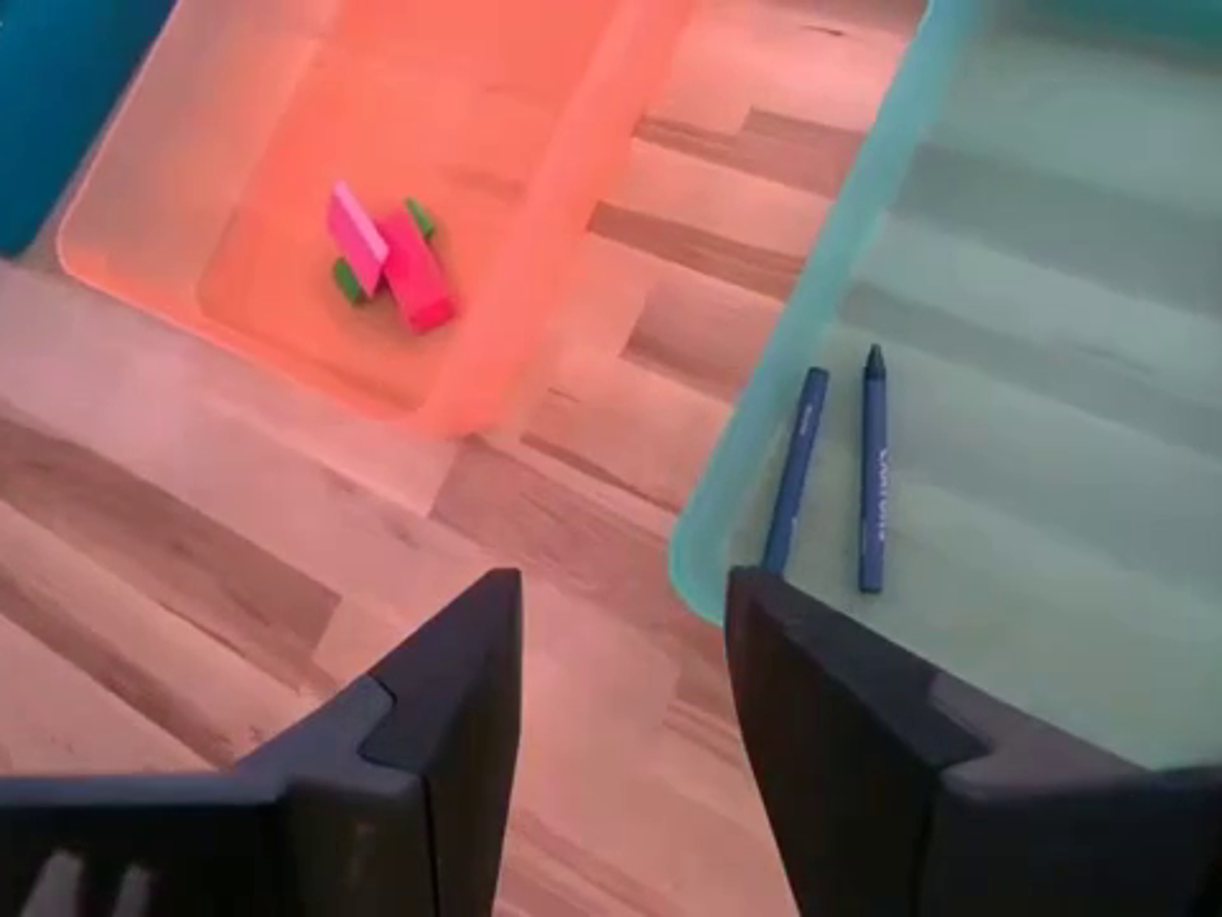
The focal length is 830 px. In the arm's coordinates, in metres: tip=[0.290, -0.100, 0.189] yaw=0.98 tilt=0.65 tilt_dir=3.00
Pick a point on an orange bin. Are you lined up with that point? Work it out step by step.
Orange bin: pixel (456, 103)
Spot straight below the gripper: (761, 623)
Error right in the picture ≈ -0.120 m
Error up in the picture ≈ 0.229 m
Picture right, in the arm's axes = (cos(yaw), sin(yaw)) = (cos(0.98), sin(0.98)) = (0.557, 0.830)
Picture up, in the arm's axes = (-sin(yaw), cos(yaw)) = (-0.830, 0.557)
Move = error right × picture right + error up × picture up = -0.120 × (0.557, 0.830) + 0.229 × (-0.830, 0.557) = (-0.257, 0.028) m
Target = tip + move = (0.290, -0.100) + (-0.257, 0.028) = (0.033, -0.072) m
Length of the move = √((-0.257)² + 0.028²) = 0.259 m
Lined up (within 0.02 m)? 0.259 ≥ 0.02, so no
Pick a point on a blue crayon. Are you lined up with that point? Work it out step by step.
Blue crayon: pixel (813, 393)
Spot straight below the gripper: (761, 623)
Error right in the picture ≈ 0.023 m
Error up in the picture ≈ 0.082 m
Picture right, in the arm's axes = (cos(yaw), sin(yaw)) = (cos(0.98), sin(0.98)) = (0.557, 0.830)
Picture up, in the arm's axes = (-sin(yaw), cos(yaw)) = (-0.830, 0.557)
Move = error right × picture right + error up × picture up = 0.023 × (0.557, 0.830) + 0.082 × (-0.830, 0.557) = (-0.055, 0.065) m
Target = tip + move = (0.290, -0.100) + (-0.055, 0.065) = (0.235, -0.035) m
Length of the move = √((-0.055)² + 0.065²) = 0.085 m
Lined up (within 0.02 m)? 0.085 ≥ 0.02, so no
